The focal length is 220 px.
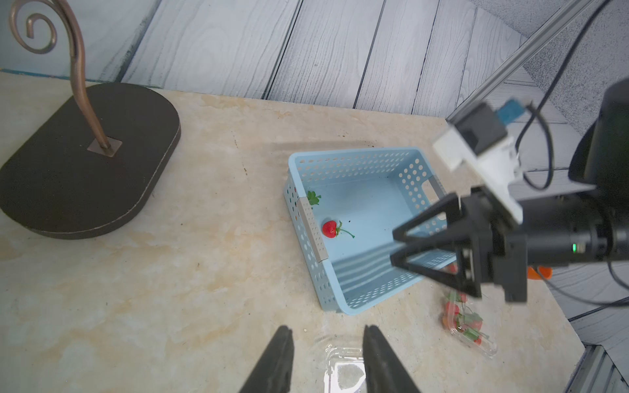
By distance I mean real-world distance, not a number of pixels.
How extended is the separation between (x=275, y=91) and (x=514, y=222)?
1.399 feet

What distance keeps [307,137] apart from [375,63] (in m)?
0.230

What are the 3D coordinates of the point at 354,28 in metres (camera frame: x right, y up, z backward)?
(0.067, 0.308, -0.415)

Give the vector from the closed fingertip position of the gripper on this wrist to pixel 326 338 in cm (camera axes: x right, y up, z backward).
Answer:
(1.0, -11.9, -20.0)

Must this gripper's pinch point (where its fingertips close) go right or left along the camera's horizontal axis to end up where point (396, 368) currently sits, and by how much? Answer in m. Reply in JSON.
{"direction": "right", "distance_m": 0.024}

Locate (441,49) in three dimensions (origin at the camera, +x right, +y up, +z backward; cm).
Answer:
(29.5, 34.7, -53.2)

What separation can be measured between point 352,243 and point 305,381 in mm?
190

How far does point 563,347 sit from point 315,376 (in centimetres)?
61.7

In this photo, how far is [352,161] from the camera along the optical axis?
0.366m

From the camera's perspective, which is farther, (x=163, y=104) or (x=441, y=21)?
(x=441, y=21)

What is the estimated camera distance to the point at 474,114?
6.00 inches

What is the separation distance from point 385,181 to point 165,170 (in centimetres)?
39.2

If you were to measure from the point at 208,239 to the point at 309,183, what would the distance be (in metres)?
0.173

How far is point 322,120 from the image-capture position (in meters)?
0.479

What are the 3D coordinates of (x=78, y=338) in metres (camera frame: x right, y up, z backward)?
(-0.224, -0.117, -0.204)

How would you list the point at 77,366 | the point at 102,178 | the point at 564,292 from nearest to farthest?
the point at 77,366
the point at 102,178
the point at 564,292

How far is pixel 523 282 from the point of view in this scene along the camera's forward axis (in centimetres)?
15.4

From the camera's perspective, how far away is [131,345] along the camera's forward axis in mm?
217

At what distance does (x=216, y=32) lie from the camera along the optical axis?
0.332 metres

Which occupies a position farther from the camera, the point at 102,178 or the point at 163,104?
the point at 163,104

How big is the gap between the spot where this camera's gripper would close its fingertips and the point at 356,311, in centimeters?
16.5

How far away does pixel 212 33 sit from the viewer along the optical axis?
13.05 inches

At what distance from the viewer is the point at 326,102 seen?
51.6 cm

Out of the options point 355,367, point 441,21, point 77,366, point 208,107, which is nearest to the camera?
point 77,366

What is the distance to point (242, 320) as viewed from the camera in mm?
265

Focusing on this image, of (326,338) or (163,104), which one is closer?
(326,338)

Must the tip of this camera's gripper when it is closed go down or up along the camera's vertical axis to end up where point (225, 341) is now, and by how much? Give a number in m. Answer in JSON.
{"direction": "down", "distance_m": 0.096}
